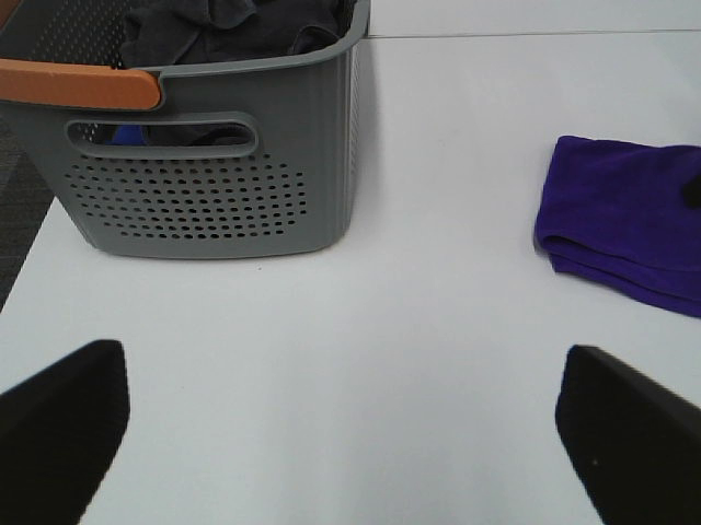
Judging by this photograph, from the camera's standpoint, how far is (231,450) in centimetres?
36.0

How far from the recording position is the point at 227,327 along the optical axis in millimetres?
420

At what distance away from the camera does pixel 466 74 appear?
24.43 inches

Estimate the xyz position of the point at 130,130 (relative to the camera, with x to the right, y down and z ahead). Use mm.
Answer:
(-172, -86, 431)

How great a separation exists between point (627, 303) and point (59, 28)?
19.83 inches

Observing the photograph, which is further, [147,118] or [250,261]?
[250,261]

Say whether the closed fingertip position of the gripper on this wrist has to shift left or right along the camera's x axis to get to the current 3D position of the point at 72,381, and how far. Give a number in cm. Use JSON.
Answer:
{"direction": "left", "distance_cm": 4.9}

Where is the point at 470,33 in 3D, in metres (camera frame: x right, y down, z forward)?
(0.152, -0.256, 0.676)

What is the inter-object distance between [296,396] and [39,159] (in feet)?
0.79

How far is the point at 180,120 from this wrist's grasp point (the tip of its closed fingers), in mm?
260

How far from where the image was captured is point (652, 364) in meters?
0.39

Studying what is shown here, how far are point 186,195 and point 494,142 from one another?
0.31 meters

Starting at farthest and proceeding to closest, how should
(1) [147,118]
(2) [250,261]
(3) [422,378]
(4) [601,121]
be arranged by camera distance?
(4) [601,121]
(2) [250,261]
(3) [422,378]
(1) [147,118]

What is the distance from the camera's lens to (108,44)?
519 mm

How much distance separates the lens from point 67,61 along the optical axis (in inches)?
17.99

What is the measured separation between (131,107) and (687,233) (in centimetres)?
42.7

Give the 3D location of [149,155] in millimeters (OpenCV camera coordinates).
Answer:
(-133, -55, 362)

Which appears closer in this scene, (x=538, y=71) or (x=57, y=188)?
(x=57, y=188)

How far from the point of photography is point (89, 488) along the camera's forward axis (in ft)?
0.34

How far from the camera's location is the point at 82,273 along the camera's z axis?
1.510 ft

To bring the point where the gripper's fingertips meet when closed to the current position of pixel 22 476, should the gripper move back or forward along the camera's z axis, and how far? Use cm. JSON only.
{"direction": "back", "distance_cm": 3.6}

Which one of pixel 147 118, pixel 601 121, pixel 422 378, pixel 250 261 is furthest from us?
pixel 601 121

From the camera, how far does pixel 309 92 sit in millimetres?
324

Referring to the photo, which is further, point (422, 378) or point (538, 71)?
point (538, 71)

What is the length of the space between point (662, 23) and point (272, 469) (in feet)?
2.25

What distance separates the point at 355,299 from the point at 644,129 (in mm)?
355

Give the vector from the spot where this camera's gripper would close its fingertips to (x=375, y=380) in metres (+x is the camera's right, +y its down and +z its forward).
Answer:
(0.019, 0.070, 0.267)
